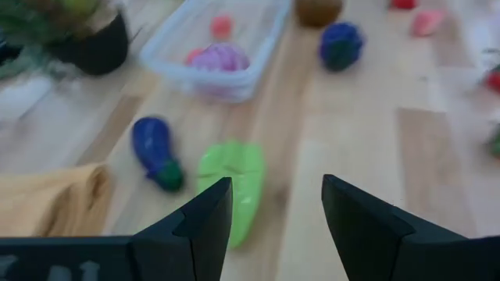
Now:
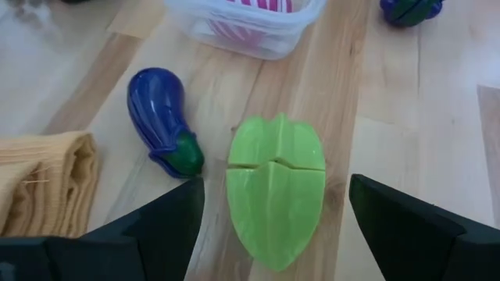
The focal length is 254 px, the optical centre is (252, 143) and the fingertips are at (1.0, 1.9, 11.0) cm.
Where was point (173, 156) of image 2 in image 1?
[161, 174]
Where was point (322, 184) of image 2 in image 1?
[259, 181]
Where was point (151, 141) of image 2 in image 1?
[147, 167]
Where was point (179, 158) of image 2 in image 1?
[165, 175]
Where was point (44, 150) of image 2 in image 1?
[74, 177]
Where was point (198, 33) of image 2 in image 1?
[185, 89]
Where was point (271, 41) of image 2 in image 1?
[234, 91]
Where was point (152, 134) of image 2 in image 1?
[149, 162]
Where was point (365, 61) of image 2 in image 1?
[310, 98]
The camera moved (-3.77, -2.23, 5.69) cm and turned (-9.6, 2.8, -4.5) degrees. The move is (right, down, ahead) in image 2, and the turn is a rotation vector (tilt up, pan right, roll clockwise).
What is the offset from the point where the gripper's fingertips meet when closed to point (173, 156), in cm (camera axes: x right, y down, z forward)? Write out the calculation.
Same point in image 1: (161, 174)
Lens distortion: small
With the camera's turn undone = (161, 174) rotated by (9.6, -2.8, 4.5) degrees = (147, 124)
Shift in y = 124 - 156 = -32 px
Pixels from centre = 124 - 143 = -19 px
Depth = (focal length * move down - pixels from centre * move ahead) / shift = (254 * (-2.23) - (-19) * 5.69) / (-32) = (-566.42 - (-108.11)) / (-32) = -458.31 / (-32) = 14.3 cm
Right of the camera = (x - centre x) * depth / focal length = (173 - 252) * 14.3 / 254 = -4.4 cm
Down from the camera = (y - centre y) * depth / focal length = (156 - 143) * 14.3 / 254 = 0.7 cm
From the fingertips = (right, down, depth) - fingertips = (-4.4, 0.7, 14.3) - (1.0, 1.9, 11.0) = (-5.4, -1.2, 3.3) cm
Is that point where the fingertips would close? no
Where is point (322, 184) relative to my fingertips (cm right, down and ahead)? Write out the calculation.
Same point in image 1: (259, 181)
Lens distortion: small
With the camera's turn undone = (259, 181) rotated by (9.6, -2.8, 4.5) degrees = (245, 138)
Shift in x = 245 - 322 = -77 px
Pixels from centre = 245 - 252 = -7 px
Depth = (focal length * move right - pixels from centre * move ahead) / shift = (254 * (-3.77) - (-7) * 5.69) / (-77) = (-957.58 - (-39.83)) / (-77) = -917.75 / (-77) = 11.9 cm
Right of the camera = (x - centre x) * depth / focal length = (322 - 252) * 11.9 / 254 = 3.3 cm
Down from the camera = (y - centre y) * depth / focal length = (184 - 143) * 11.9 / 254 = 1.9 cm
From the fingertips = (right, down, depth) - fingertips = (3.3, 1.9, 11.9) - (1.0, 1.9, 11.0) = (2.3, 0.0, 0.9) cm
Is that point where the fingertips would close? maybe
